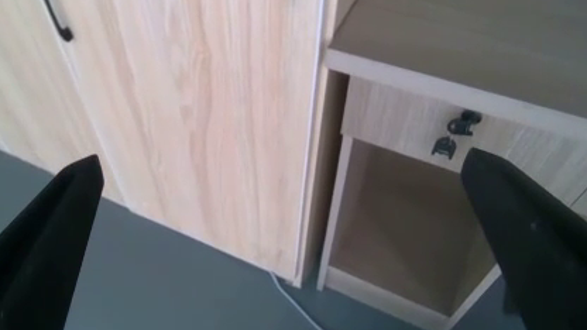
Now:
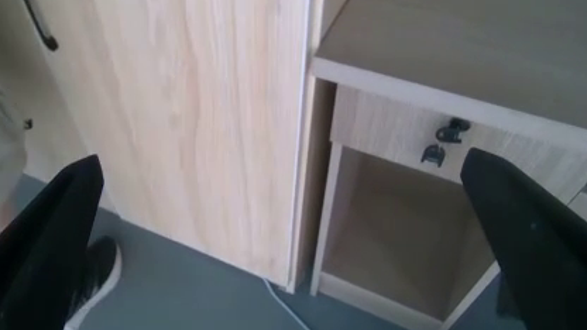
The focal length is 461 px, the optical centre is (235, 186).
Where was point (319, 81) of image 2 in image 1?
[332, 72]
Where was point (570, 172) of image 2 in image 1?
[581, 166]
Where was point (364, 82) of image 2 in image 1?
[377, 74]
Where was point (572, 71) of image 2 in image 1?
[584, 65]
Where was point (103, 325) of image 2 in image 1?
[111, 315]
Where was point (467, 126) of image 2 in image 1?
[479, 118]
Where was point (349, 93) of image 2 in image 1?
[361, 85]
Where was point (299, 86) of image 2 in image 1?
[312, 78]
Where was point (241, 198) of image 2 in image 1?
[251, 190]
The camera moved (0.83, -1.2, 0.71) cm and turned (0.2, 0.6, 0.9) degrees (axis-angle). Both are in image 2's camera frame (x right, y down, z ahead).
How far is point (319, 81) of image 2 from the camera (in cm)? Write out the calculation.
Same point in image 1: (332, 72)
Lens distortion: small
Without the rotation = (332, 72) rotated by (-0.2, -0.6, -0.9) degrees = (325, 72)
Parallax in y = 72 - 81 = -9 px, too small to triangulate
Depth by eye ≈ 55.6 cm
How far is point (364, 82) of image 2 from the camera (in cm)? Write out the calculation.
Same point in image 1: (377, 74)
Lens distortion: small
Without the rotation = (377, 74) rotated by (-0.2, -0.6, -0.9) degrees = (370, 74)
Parallax in y = 74 - 82 = -8 px, too small to triangulate
Depth by eye ≈ 51.4 cm
